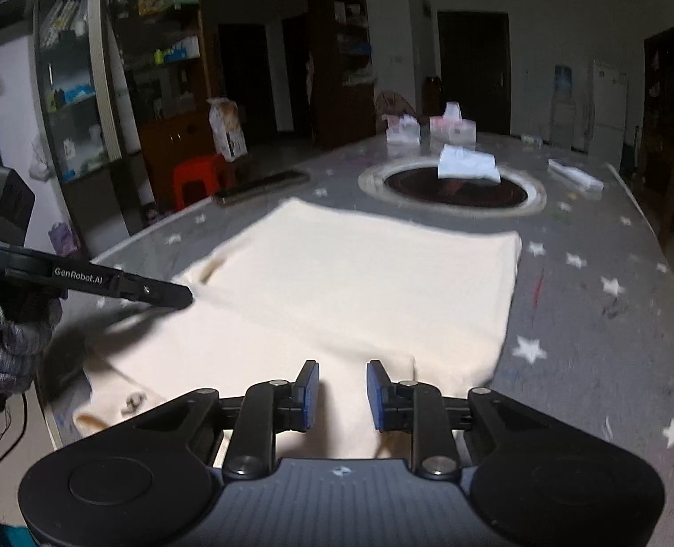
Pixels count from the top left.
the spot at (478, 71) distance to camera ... 378 centimetres
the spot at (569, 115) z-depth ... 329 centimetres
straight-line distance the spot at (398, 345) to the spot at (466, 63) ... 506 centimetres
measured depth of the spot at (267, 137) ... 471 centimetres
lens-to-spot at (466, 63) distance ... 379 centimetres
